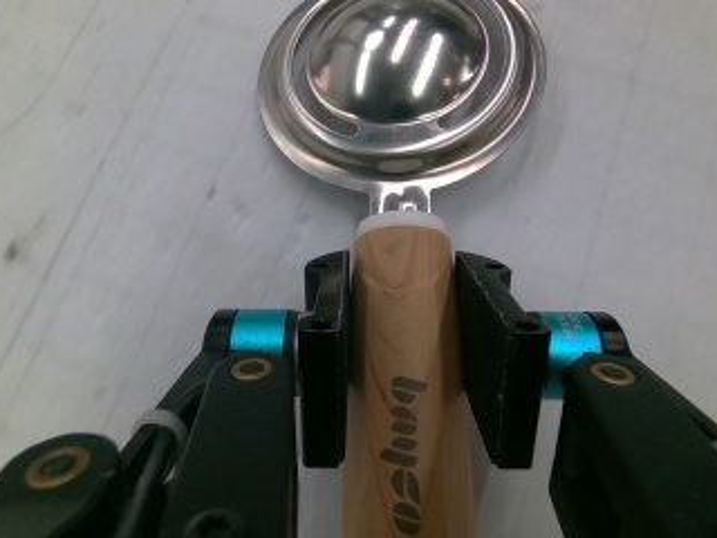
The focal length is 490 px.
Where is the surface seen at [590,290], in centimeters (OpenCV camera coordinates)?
(5.5, 0.5, 11.5)

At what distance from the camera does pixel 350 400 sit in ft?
0.26

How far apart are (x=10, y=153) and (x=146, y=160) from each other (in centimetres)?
3.8

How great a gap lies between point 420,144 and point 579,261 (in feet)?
0.16

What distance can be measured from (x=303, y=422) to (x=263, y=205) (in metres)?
0.07

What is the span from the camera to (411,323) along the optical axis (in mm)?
79

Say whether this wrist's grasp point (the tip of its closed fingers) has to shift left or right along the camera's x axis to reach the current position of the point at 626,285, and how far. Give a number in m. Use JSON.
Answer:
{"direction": "right", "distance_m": 0.054}

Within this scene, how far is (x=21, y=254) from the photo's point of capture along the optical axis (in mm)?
121

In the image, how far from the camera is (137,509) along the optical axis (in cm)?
5.2

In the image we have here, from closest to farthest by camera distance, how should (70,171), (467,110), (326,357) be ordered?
(326,357)
(467,110)
(70,171)

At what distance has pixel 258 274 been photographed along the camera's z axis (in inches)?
4.66

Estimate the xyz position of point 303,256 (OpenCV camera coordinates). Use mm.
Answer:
(-13, -3, 119)

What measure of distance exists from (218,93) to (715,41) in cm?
13.6

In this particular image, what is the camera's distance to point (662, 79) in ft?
0.42

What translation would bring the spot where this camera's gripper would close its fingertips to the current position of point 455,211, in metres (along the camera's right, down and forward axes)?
(0.015, -0.020, 0.008)

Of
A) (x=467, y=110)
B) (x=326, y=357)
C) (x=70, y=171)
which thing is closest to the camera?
(x=326, y=357)

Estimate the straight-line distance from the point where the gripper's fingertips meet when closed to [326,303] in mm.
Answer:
38

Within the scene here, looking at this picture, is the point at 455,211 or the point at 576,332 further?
the point at 455,211

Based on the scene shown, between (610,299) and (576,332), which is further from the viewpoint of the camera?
(610,299)

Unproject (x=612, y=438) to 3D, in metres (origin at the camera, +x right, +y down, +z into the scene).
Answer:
(0.029, 0.019, 0.055)

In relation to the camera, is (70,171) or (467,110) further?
(70,171)

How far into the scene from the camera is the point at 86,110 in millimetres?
131

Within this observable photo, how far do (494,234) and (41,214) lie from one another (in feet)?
0.38

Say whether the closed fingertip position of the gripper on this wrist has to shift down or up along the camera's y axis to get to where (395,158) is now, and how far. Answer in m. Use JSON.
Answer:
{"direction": "up", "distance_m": 0.029}

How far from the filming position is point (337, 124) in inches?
4.14

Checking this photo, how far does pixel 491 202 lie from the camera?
0.12 metres

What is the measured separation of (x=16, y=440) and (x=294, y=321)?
82 millimetres
